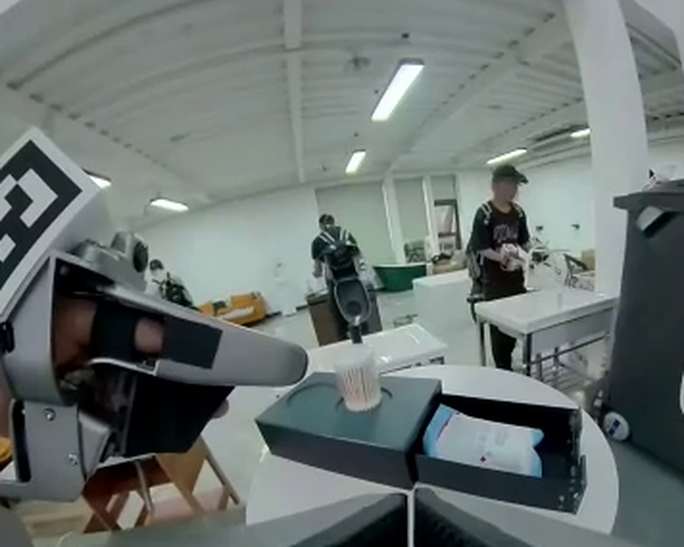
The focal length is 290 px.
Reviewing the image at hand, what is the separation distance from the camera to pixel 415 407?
33.4 centimetres

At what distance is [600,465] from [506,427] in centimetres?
13.7

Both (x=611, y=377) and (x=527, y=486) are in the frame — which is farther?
(x=611, y=377)

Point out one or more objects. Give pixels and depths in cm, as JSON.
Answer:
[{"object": "box", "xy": [506, 450], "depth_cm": 24.7}]

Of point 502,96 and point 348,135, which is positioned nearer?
point 502,96

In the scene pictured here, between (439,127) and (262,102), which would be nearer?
(262,102)

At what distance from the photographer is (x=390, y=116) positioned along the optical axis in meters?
3.90

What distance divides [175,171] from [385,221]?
3.71 metres

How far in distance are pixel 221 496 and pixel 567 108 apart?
5827mm

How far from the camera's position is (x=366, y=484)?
30.6cm

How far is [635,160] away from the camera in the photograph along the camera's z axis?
106.2 cm

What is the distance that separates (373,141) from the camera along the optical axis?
15.497ft

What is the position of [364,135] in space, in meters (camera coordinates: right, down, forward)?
(0.272, -2.115, 4.465)

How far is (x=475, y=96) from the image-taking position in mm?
2997

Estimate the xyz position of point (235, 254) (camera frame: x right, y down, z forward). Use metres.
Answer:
(-2.048, -0.405, 5.785)

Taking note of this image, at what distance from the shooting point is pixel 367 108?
3.60m

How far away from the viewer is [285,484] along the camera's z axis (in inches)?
13.48

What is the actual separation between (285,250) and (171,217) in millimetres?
2271
